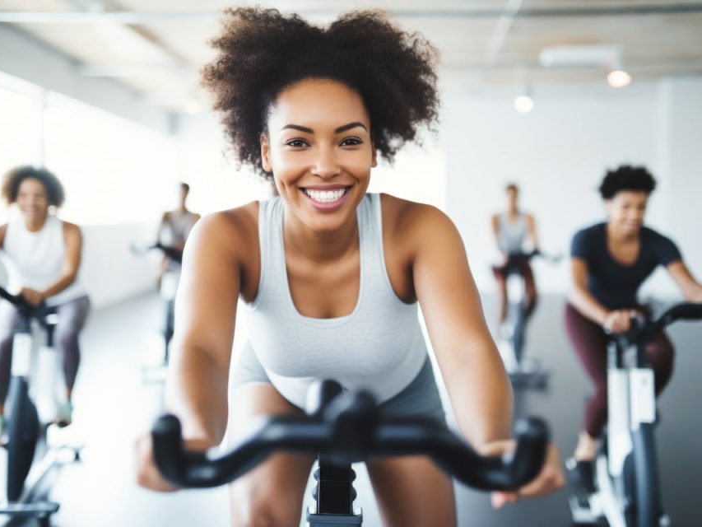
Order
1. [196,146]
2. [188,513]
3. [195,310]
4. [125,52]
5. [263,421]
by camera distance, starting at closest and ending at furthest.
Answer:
[263,421] < [195,310] < [188,513] < [125,52] < [196,146]

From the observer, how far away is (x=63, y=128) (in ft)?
25.5

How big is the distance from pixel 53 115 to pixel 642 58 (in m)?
6.75

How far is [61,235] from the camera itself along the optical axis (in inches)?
142

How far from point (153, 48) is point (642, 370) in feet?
20.6

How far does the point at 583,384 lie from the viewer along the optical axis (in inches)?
194

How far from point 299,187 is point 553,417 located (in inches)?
132

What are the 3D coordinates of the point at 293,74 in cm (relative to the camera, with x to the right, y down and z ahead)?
(-11, -37, 134)

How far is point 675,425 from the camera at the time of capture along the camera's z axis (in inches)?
159

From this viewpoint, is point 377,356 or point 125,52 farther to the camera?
point 125,52

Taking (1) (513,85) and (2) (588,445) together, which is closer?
(2) (588,445)

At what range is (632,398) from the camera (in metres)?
2.34

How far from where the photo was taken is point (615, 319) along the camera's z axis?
7.68 ft

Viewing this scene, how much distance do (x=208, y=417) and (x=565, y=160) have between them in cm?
1045

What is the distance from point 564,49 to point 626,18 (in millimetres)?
758

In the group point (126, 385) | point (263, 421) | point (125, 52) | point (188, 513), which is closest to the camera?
point (263, 421)

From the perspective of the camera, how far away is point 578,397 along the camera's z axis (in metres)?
4.62

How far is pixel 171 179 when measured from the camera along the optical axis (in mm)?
12070

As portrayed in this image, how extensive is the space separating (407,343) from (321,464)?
13.5 inches

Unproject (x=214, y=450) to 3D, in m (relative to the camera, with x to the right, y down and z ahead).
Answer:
(-0.16, 0.21, 0.78)

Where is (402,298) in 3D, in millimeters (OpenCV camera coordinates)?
(102, 69, 1356)

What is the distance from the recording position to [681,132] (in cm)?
977

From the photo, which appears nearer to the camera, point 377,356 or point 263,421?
point 263,421
